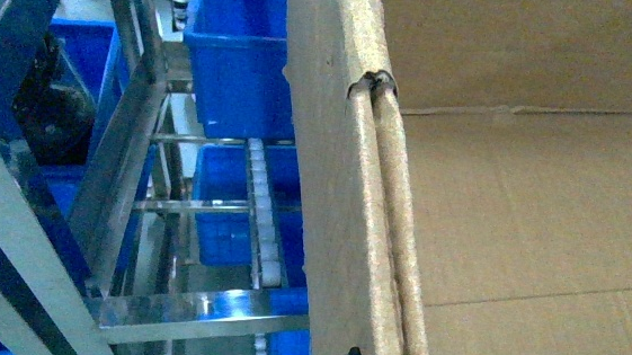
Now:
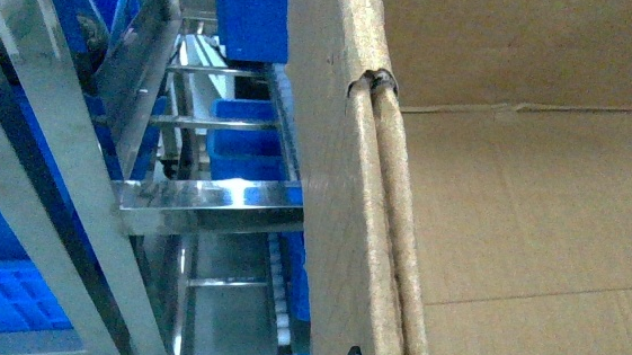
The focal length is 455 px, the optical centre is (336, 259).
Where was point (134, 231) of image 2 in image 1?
[114, 341]
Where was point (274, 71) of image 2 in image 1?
[250, 147]
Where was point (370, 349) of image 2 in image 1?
on the gripper
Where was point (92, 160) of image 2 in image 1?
[72, 299]
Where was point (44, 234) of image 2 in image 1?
[33, 347]
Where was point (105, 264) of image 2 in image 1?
out of view
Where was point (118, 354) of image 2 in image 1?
out of view
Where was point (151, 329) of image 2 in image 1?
out of view
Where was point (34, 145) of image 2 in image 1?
[21, 283]
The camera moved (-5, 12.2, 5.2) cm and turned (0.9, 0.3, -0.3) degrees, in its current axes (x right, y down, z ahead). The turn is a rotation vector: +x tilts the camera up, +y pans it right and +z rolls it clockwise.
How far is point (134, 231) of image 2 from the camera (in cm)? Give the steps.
Match in image 1: (114, 341)
Lens distortion: small
Without the rotation = (114, 341) rotated by (-0.9, -0.3, 0.3) degrees = (110, 347)
Parallax in y = 347 − 231 = 116 px
Pixels from centre = 347 − 259 = 88 px
Depth = (focal length × move down − pixels from centre × move ahead) ÷ parallax = (455 × 12.2 − 88 × 5.2) ÷ 116 = (5551 − 457.6) ÷ 116 = 5093.4 ÷ 116 = 43.9 cm
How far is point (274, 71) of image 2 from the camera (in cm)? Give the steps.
Match in image 1: (250, 147)
Lens distortion: small
Without the rotation = (250, 147) rotated by (-0.9, -0.3, 0.3) degrees = (248, 154)
Parallax in y = 154 − 71 = 83 px
Pixels from centre = 154 − 259 = -105 px
Depth = (focal length × move down − pixels from centre × move ahead) ÷ parallax = (455 × 12.2 − (-105) × 5.2) ÷ 83 = (5551 − (-546)) ÷ 83 = 6097 ÷ 83 = 73.5 cm
